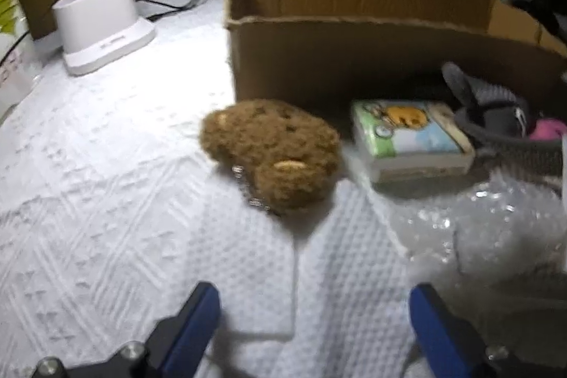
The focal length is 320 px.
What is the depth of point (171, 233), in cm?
14.7
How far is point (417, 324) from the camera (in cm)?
10.3
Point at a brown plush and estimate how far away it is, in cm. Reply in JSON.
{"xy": [270, 155], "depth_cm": 14.0}
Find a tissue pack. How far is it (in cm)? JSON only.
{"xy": [410, 139], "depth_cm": 15.7}
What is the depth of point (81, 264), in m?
0.132
